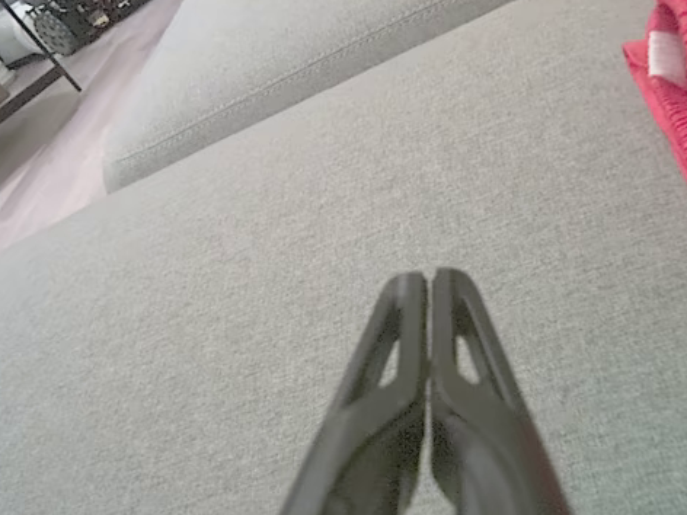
Less than 600 millimeters between the lens and pixel (456, 204)? Return a boolean.
True
Less than 6000 millimeters between the lens and pixel (10, 47)? Return a boolean.
True
Less than 890 millimeters between the lens and pixel (35, 368)? Return a boolean.
True
Less than 810 millimeters between the lens and pixel (38, 266)? Return a boolean.
True
Less than 120 millimeters between the lens and pixel (638, 233)? Return a boolean.
False
Less than 260 millimeters between the lens and pixel (8, 300)? Return a boolean.
False
If you stretched a string from pixel (10, 47) straight to pixel (38, 266), how long would it be? Tell me briefly.
About 3542 millimeters.
Please determine how far apart pixel (456, 204) and pixel (8, 300) are. Tell me briefly.
Best guess: 326 millimeters.
